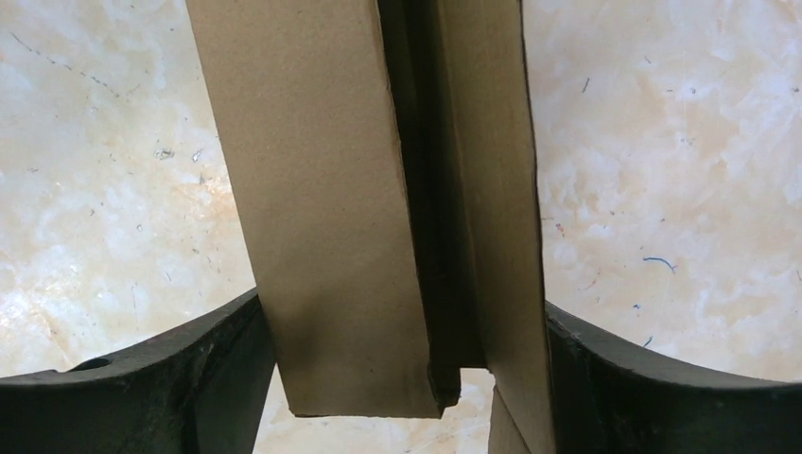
Work out how far the box near (369, 96) is from the camera's viewpoint. (Unit: cm) Format: JSON Answer: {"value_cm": 9.2}
L/R offset to the box near (369, 96) from the tips (cm)? Format: JSON Use signs: + is right. Answer: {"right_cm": -0.3}
